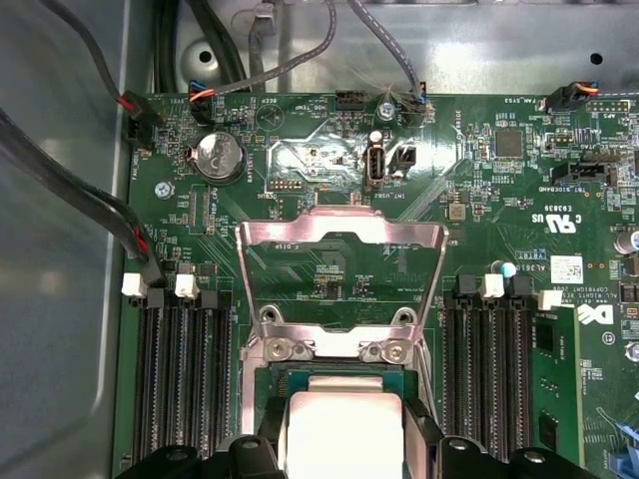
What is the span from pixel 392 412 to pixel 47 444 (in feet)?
0.378

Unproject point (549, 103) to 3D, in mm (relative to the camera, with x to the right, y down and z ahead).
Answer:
(98, -60, 166)

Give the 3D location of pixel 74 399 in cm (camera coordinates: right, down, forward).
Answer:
(-8.8, 5.6, 13.9)

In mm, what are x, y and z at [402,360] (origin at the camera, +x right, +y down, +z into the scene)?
(33, 46, 155)

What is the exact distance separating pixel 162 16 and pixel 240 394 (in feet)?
0.594

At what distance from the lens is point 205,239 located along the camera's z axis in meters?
0.166

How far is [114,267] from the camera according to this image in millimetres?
160

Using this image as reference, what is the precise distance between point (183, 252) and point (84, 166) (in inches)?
1.92

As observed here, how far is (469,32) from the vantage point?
0.187m

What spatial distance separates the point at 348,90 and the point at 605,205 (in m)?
0.118

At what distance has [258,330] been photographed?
15.0cm

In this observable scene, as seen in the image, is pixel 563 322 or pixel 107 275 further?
pixel 107 275

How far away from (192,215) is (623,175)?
183 mm

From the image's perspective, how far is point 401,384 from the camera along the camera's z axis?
15.1cm

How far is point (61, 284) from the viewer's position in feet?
0.432

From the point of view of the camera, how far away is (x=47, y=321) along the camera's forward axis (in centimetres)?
12.6

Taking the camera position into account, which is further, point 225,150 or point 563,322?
point 225,150

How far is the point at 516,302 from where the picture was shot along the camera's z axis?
0.149 metres

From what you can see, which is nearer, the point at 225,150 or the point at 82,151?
the point at 82,151

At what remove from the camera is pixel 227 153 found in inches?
6.48

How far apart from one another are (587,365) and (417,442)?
3.43 inches
